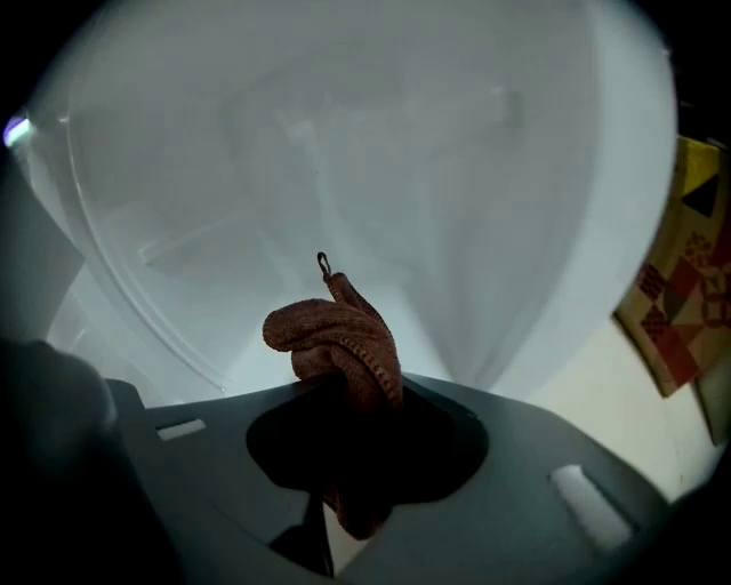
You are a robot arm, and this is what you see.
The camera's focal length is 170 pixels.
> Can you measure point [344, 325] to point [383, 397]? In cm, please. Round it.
4
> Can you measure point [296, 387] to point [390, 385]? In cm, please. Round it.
4
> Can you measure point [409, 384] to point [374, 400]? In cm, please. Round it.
2
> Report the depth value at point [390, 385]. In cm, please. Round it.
8
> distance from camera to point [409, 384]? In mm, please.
77
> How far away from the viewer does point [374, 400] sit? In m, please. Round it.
0.08
